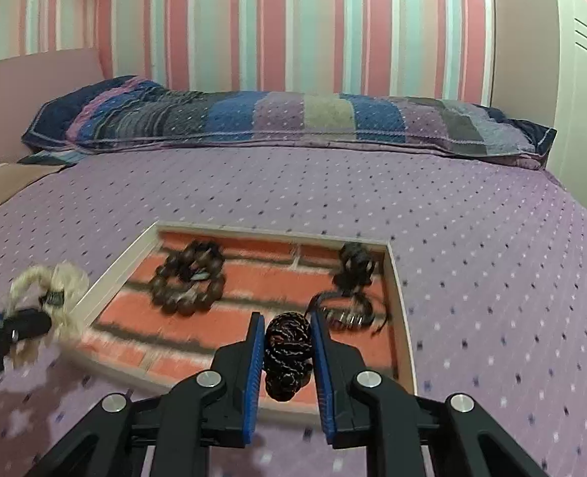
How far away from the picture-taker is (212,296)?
1.071 ft

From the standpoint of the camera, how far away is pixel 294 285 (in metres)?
0.37

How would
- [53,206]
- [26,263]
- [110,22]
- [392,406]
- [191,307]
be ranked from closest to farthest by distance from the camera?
[392,406]
[191,307]
[26,263]
[53,206]
[110,22]

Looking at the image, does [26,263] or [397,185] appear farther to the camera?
[397,185]

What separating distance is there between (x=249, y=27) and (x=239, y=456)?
1712mm

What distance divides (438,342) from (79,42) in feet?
7.39

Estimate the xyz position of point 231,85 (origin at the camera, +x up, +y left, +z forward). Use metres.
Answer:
(0.824, 0.327, 1.498)

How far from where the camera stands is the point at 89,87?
1.23 metres

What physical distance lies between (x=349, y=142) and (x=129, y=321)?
83.4cm

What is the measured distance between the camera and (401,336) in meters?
0.27

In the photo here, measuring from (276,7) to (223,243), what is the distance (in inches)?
57.34

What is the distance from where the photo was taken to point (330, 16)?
1.26 m

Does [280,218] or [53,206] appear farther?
[53,206]

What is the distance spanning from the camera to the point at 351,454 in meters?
0.19

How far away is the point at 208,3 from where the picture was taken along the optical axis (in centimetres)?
125.9

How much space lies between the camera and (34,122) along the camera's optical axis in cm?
97.3

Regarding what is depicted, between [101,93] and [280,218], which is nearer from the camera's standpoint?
[280,218]

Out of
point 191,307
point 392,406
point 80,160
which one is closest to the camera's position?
point 392,406

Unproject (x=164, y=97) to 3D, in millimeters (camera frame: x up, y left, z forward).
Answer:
(696, 624, 1305)

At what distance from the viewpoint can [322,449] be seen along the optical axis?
7.69 inches

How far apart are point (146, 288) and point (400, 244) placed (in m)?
0.36

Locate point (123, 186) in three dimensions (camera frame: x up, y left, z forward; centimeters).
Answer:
(13.2, 42.4, 68.1)

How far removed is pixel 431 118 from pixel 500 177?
0.32 m
